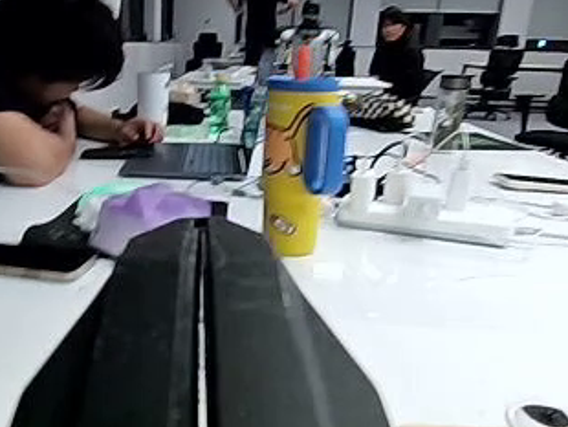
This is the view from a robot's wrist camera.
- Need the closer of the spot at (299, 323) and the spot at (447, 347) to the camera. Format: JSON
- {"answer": "spot at (299, 323)"}
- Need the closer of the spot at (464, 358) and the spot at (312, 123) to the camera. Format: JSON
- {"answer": "spot at (464, 358)"}
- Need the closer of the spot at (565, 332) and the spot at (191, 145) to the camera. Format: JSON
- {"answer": "spot at (565, 332)"}
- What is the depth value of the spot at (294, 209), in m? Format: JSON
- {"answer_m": 0.668}
